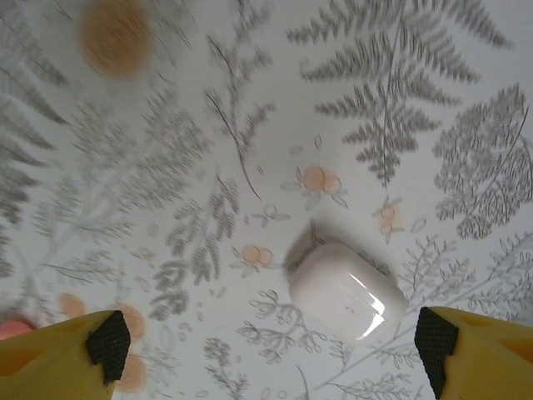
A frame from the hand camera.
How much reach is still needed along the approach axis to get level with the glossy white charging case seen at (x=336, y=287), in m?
around 0.062 meters
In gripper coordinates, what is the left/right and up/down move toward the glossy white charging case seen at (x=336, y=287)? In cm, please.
3.4 centimeters right, 4.0 centimeters down
